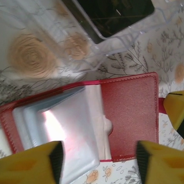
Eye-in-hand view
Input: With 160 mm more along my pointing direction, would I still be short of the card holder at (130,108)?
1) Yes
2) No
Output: 2
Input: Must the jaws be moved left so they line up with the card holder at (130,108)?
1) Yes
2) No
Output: 2
